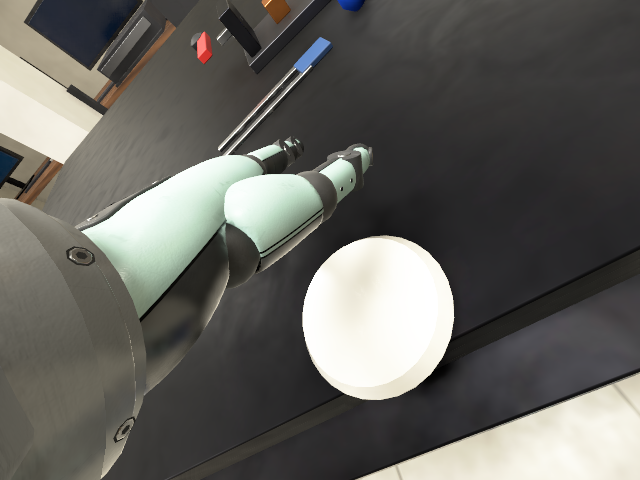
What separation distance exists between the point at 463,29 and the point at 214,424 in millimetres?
383

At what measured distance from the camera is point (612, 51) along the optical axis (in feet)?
0.58

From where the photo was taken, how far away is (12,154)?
3.05m

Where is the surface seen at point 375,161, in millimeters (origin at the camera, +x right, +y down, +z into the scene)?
(46, -66, 250)

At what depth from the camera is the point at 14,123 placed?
164.5cm

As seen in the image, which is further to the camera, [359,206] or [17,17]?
[17,17]

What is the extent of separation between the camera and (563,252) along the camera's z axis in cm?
14.9

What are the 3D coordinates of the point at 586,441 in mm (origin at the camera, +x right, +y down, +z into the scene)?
(620, 469, 693)

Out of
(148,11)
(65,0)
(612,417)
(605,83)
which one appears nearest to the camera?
(605,83)

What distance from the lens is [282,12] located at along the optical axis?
0.46 m

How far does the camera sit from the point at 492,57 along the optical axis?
0.738ft

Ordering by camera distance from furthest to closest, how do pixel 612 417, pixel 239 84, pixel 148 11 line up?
pixel 148 11, pixel 612 417, pixel 239 84

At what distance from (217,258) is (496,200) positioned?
0.556ft

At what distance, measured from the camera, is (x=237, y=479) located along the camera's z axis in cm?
25.6

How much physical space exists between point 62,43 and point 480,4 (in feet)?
11.70

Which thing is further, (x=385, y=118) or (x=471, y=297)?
(x=385, y=118)

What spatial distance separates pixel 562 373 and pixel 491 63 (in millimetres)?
215

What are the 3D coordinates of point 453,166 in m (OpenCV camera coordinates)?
(0.092, -0.051, 0.205)

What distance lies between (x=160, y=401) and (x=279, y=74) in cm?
43.0

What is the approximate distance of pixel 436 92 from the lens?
0.796 ft

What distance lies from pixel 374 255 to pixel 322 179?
0.09 metres

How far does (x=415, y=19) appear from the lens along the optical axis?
0.30 m

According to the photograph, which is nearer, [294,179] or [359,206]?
[294,179]
